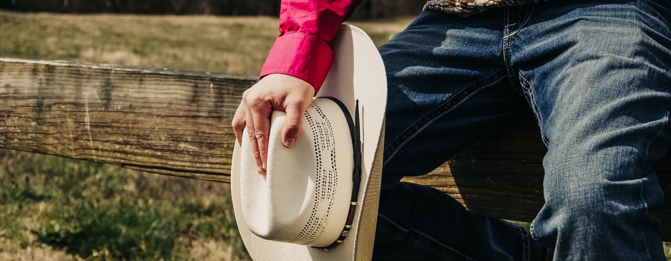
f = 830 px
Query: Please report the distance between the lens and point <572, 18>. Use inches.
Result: 40.6 in
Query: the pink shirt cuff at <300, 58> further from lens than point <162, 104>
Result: no
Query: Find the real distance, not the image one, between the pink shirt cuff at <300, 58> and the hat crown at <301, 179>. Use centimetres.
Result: 15.7 cm
